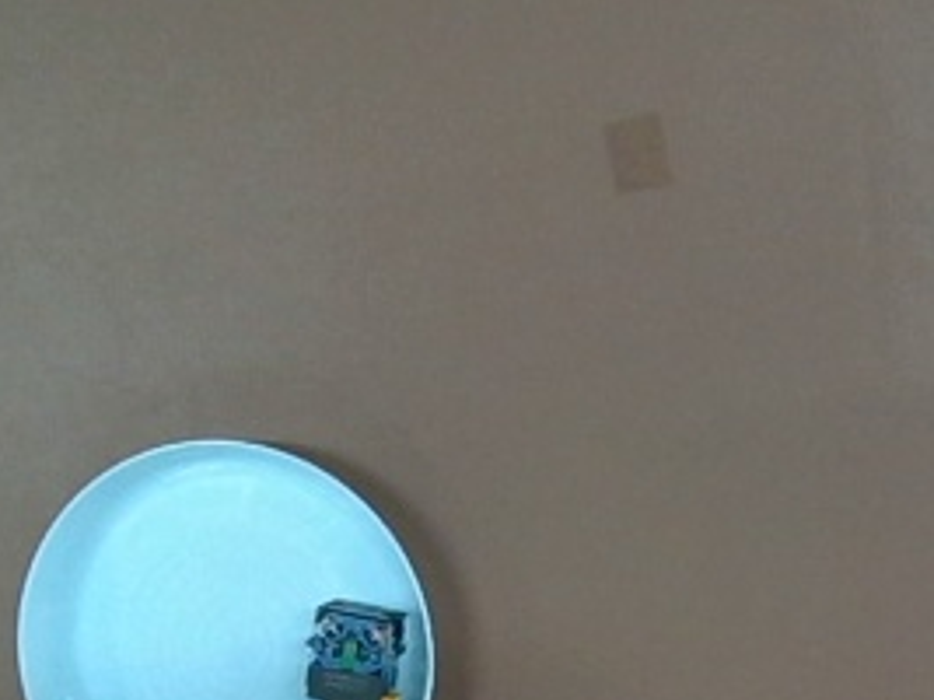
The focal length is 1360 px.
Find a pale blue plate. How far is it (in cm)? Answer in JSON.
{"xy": [180, 582], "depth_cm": 59.2}
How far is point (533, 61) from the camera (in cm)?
55.9
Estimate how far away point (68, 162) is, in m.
0.581
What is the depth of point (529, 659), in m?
0.586
